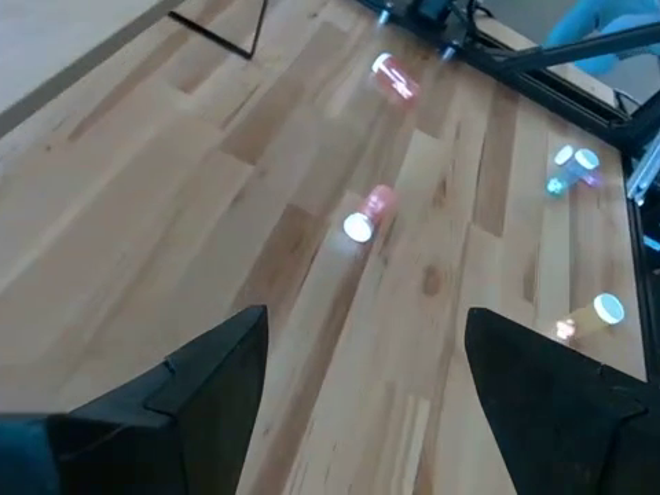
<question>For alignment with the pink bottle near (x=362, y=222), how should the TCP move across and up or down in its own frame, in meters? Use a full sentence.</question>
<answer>To line the gripper up with the pink bottle near (x=362, y=222) in its own frame, it should move 0.014 metres right and 0.062 metres down.</answer>
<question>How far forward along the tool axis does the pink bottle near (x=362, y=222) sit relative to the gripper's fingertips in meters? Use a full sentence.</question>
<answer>For the fingertips to be even with the pink bottle near (x=362, y=222), the arm must advance 0.306 metres.</answer>
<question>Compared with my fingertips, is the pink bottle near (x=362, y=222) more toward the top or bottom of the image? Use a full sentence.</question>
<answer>The pink bottle near (x=362, y=222) is nearer the top of the image than the fingertips.</answer>
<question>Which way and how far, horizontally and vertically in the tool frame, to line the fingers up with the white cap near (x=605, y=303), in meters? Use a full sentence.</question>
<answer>The alignment correction needed for the white cap near (x=605, y=303) in the gripper frame is 0.229 metres right and 0.122 metres down.</answer>
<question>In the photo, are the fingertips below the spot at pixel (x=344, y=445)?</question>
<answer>No.</answer>
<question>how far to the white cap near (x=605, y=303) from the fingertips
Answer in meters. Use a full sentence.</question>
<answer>The white cap near (x=605, y=303) sits 0.365 metres from the gripper's fingertips.</answer>
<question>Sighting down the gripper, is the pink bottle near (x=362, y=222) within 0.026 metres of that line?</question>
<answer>no</answer>
